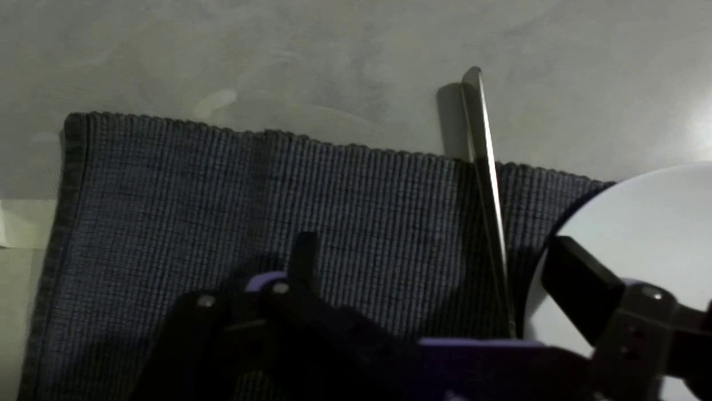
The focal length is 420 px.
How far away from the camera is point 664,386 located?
6.19 inches

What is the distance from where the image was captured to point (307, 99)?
0.641 feet

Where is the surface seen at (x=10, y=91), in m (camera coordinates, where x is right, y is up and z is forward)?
(-0.173, 0.054, 0.210)

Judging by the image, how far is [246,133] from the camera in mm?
193

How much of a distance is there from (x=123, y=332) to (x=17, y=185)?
0.091 m

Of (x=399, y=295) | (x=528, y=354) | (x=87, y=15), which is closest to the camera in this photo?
(x=528, y=354)

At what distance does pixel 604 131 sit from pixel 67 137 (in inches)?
9.54

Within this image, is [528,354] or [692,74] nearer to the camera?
[528,354]

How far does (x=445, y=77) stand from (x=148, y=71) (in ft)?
0.467

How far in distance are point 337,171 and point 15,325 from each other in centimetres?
16.6

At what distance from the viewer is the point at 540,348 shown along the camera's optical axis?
0.095 m

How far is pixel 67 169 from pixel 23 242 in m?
0.041

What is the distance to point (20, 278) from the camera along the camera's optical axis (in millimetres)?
197

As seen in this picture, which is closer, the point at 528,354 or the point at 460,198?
the point at 528,354

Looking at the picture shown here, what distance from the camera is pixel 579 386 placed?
0.074 m

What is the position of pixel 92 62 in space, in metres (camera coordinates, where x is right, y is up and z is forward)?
(-0.130, 0.068, 0.208)

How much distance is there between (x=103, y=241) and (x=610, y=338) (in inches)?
7.80

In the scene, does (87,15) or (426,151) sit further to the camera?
(87,15)

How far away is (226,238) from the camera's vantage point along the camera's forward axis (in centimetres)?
18.7

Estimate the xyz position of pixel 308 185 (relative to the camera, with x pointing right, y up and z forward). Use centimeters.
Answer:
(-2.1, 0.7, 18.4)

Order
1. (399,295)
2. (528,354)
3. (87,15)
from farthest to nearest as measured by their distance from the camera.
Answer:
1. (87,15)
2. (399,295)
3. (528,354)

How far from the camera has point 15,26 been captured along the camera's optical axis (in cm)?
21.5

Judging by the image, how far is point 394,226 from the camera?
0.180 m
